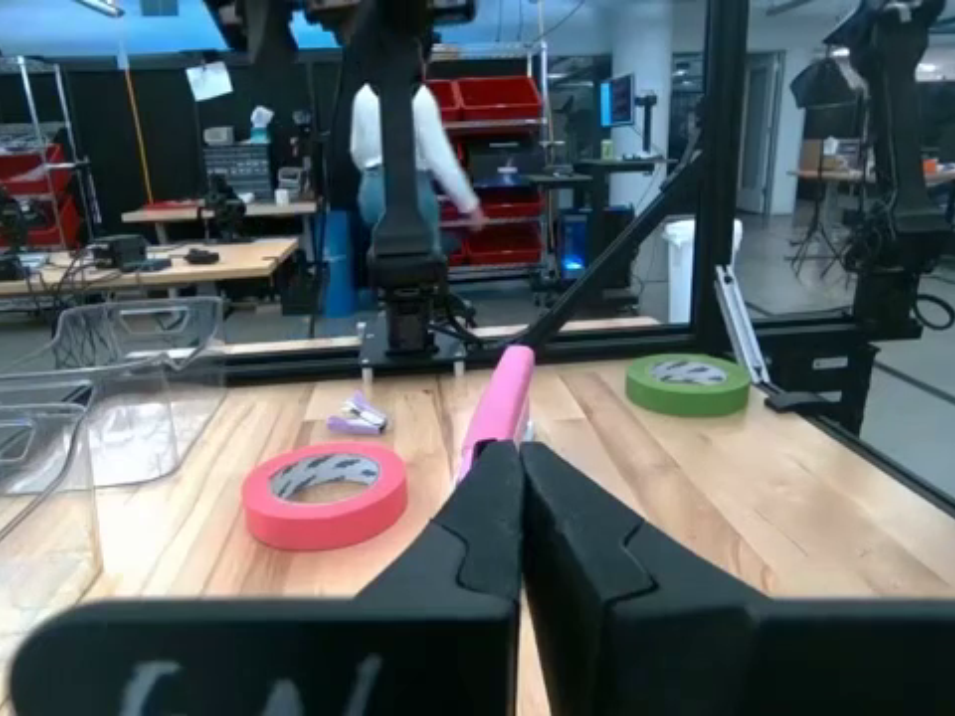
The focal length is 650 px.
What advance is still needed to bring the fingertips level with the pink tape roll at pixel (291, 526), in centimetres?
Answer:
about 27.1 cm
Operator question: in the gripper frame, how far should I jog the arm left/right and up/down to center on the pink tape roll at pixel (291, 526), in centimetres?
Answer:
12.6 cm to the left and 19.4 cm down
